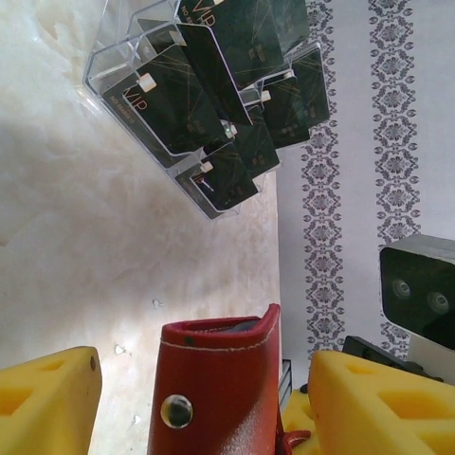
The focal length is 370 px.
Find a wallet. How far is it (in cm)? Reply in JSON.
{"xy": [215, 388], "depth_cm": 7.6}
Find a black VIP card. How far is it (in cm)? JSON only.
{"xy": [173, 104], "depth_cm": 24.3}
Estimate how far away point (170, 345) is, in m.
0.080
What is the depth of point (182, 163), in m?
0.291
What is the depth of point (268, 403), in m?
0.084
